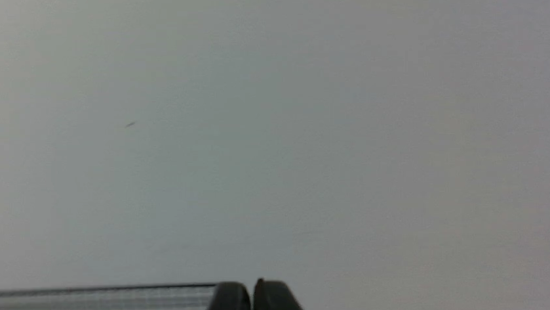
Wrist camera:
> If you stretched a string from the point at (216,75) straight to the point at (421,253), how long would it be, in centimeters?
I get 19.4 cm.
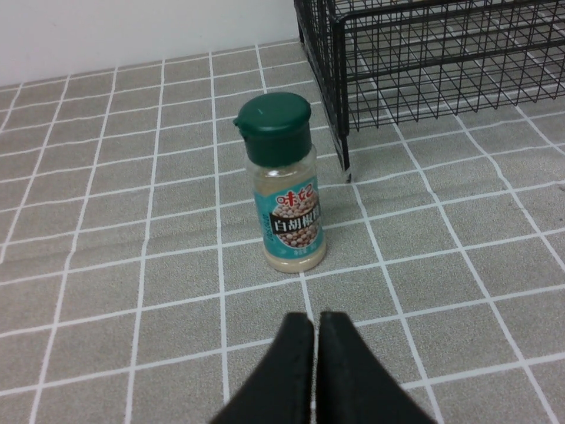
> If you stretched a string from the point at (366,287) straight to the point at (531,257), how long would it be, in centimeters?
I get 9.7 cm.
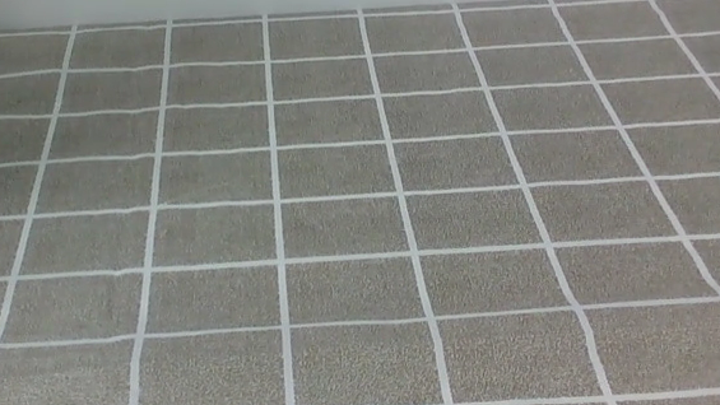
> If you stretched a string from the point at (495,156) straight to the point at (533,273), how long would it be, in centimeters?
I get 8.7 cm.
